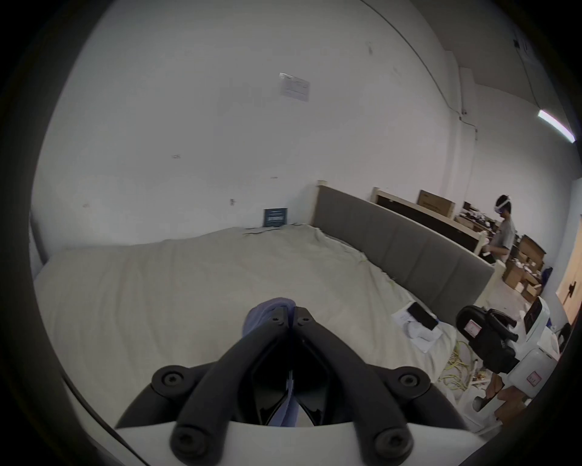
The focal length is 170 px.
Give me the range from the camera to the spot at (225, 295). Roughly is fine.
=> about 0.56 m
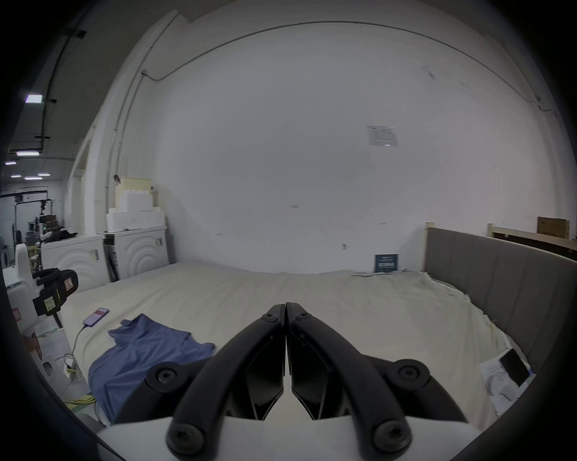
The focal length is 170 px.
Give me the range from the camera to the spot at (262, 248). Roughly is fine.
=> about 1.27 m
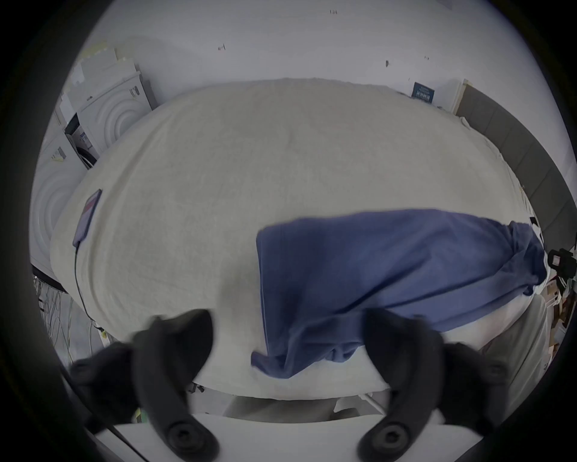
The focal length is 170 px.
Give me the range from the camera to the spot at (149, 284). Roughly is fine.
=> about 0.16 m
